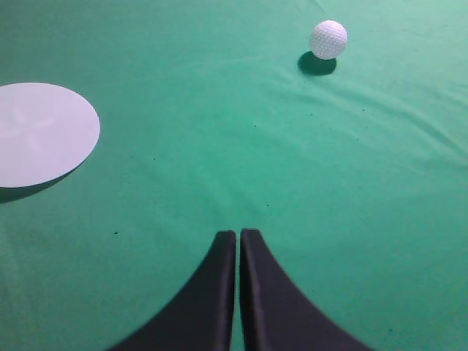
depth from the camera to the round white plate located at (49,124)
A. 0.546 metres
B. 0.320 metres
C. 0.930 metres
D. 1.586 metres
B
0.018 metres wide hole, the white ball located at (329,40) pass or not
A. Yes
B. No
B
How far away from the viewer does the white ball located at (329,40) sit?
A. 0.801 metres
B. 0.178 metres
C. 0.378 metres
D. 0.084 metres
C
